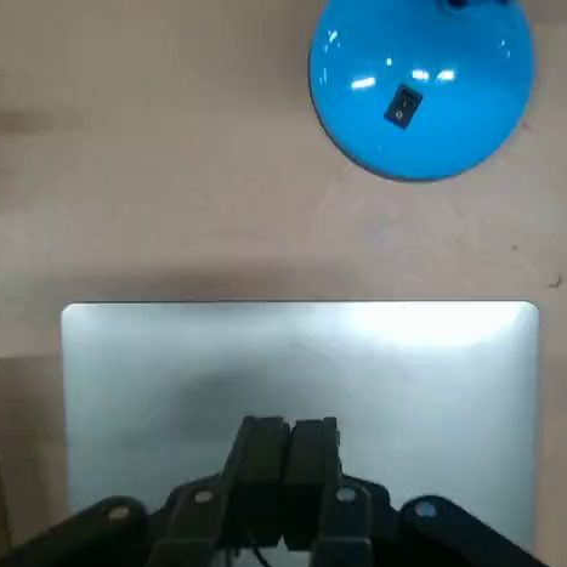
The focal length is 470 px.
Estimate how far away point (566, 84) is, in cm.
29.9
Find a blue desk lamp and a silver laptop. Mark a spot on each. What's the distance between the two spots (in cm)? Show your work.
Blue desk lamp: pixel (421, 81), depth ≈ 28.9 cm
Silver laptop: pixel (427, 383), depth ≈ 30.5 cm
Difference across the image ≈ 18.9 cm
Depth difference = 30.5 − 28.9 = 1.6 cm
Total distance = √(difference across the image² + depth difference²) = √(18.9² + 1.6²) = 19.0 cm
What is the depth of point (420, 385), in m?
0.305
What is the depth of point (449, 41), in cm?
28.6
